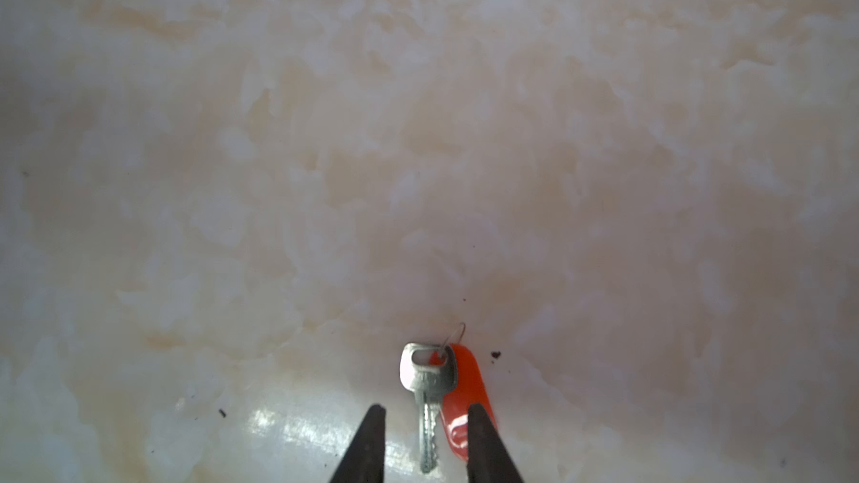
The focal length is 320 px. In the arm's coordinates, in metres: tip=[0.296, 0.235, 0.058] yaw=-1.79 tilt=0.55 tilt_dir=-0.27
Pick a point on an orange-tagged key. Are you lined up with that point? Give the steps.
Orange-tagged key: at (429, 374)
Where the gripper would land: (419, 371)
Offset right in the picture: about 0.004 m
Offset up in the picture: about -0.001 m
Picture right, in the arm's axes = (cos(yaw), sin(yaw)) = (cos(-1.79), sin(-1.79)) = (-0.217, -0.976)
Picture up, in the arm's axes = (-sin(yaw), cos(yaw)) = (0.976, -0.217)
Move = offset right * picture right + offset up * picture up = 0.004 * (-0.217, -0.976) + (-0.001) * (0.976, -0.217) = (-0.002, -0.004) m
New position = tip + move = (0.296, 0.235) + (-0.002, -0.004) = (0.294, 0.231) m
Distance to move = sqrt((-0.002)^2 + (-0.004)^2) = 0.004 m
Lined up (within 0.02 m)? 0.004 < 0.02, so yes
